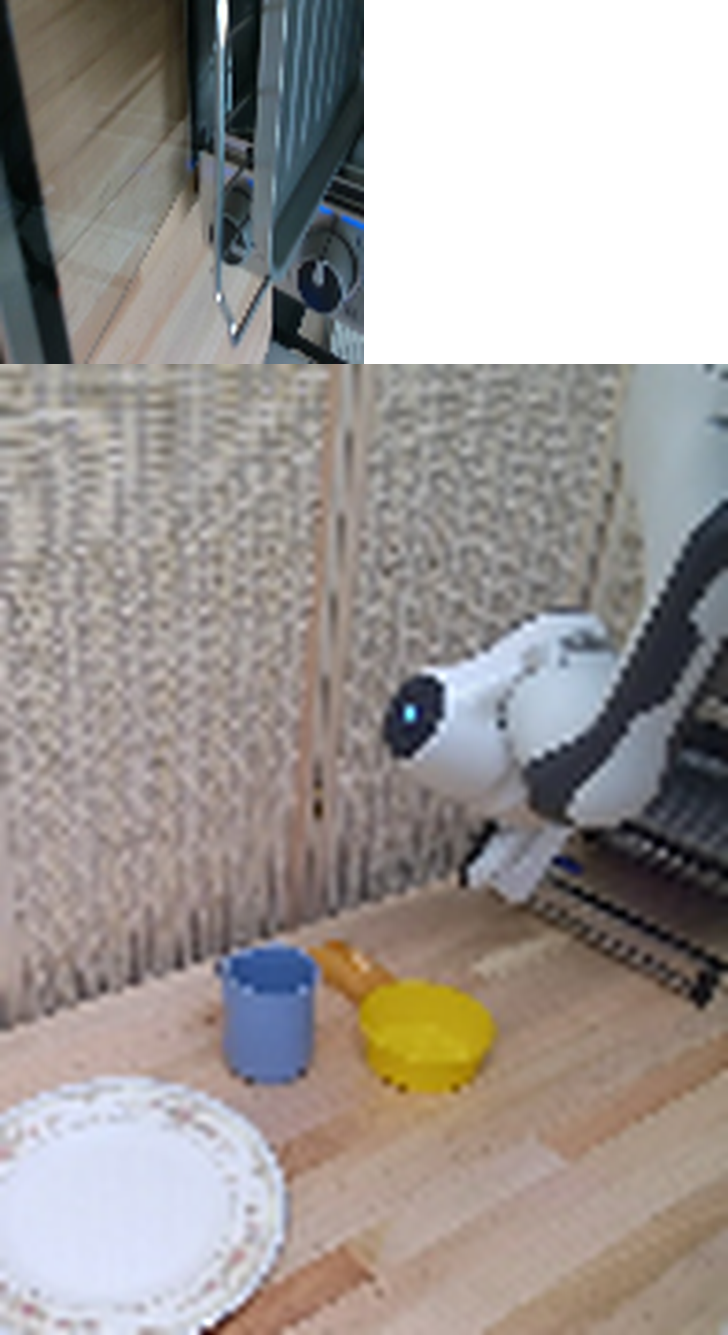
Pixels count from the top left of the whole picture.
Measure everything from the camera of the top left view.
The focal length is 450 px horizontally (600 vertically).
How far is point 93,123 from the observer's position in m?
0.231

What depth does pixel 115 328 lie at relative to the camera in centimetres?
31.2

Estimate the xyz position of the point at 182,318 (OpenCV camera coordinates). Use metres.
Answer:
(0.000, 0.092, 0.409)

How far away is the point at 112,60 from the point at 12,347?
0.117 meters

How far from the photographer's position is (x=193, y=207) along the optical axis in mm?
383

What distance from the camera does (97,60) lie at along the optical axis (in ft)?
0.742

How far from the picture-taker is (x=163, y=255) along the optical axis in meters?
0.354

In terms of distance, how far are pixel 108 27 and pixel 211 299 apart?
0.285m

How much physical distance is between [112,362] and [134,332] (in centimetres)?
2.6

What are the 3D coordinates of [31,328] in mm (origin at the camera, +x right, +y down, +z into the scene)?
(-58, 43, 177)

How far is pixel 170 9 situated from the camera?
0.905ft

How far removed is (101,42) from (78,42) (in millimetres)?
16

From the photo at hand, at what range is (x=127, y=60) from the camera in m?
0.247

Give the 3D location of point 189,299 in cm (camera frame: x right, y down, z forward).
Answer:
(0.7, 8.1, 41.5)

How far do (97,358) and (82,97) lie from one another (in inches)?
5.53

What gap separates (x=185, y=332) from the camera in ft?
1.384

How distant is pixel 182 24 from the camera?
0.945 feet

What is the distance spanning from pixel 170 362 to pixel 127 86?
0.224 meters
